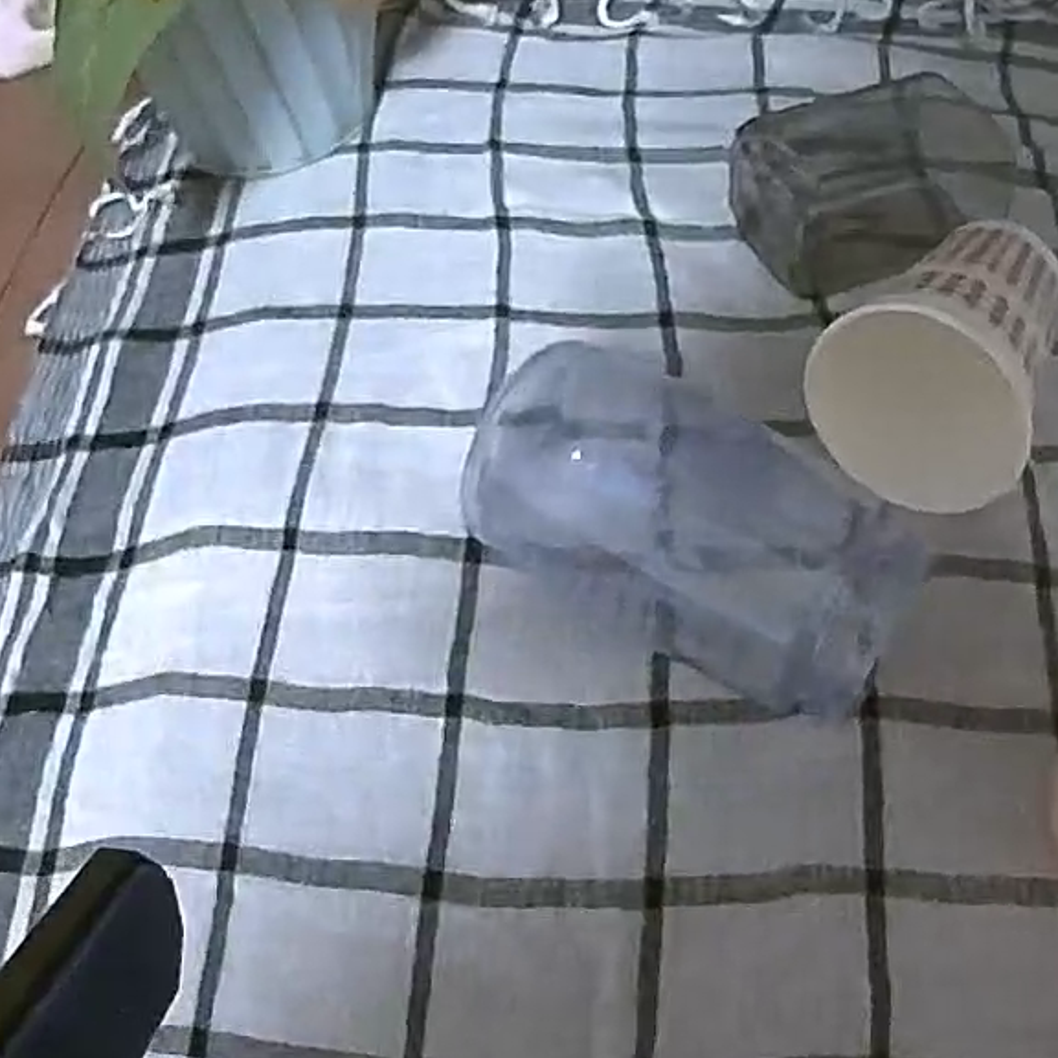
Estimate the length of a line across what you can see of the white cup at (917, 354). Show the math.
Real size ≈ 6.5 cm
Endpoints: (823, 333), (1034, 382)
Apparent size = √((1034 − 823)² + (382 − 333)²) = 217 px
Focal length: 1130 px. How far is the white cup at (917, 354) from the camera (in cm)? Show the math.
Distance = focal length × real size ÷ apparent size = 1130 × 6.5 ÷ 217 = 33.8 cm
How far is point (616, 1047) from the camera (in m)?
0.268
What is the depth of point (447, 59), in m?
0.518
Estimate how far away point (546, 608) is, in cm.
34.3
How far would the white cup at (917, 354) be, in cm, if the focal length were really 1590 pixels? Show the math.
Distance = focal length × real size ÷ apparent size = 1590 × 6.5 ÷ 217 = 47.6 cm
